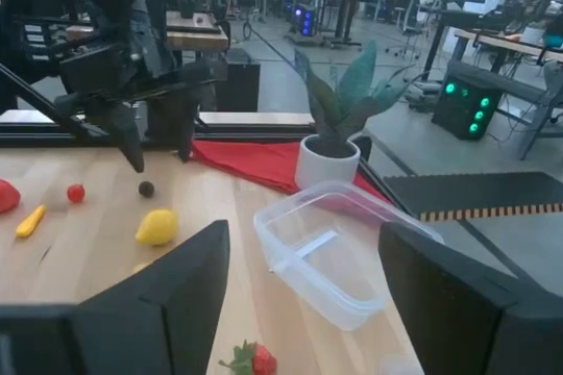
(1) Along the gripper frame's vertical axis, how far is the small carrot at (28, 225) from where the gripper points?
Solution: 5.7 inches down
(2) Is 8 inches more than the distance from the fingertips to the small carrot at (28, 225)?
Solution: no
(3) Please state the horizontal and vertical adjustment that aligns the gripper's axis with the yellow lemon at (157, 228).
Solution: 5.7 inches left / 5.6 inches down
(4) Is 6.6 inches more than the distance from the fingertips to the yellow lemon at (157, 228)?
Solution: no
